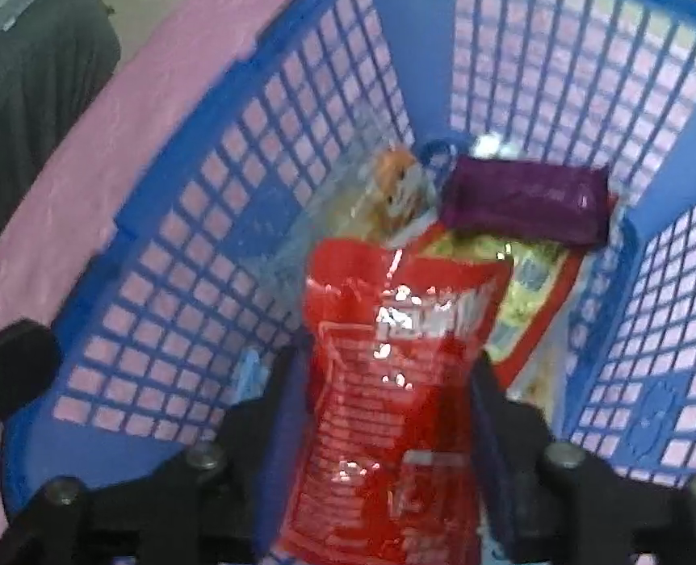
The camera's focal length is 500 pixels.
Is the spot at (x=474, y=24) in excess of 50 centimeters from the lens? no
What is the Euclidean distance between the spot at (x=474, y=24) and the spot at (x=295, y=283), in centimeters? 13.3 centimeters
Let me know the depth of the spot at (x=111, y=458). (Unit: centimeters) It's about 14.8 centimeters away.
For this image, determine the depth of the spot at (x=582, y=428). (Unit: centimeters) I'd estimate 18.9 centimeters.
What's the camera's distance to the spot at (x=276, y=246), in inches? It's 7.7 inches away.
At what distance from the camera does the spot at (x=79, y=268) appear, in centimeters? Around 28.1 centimeters.
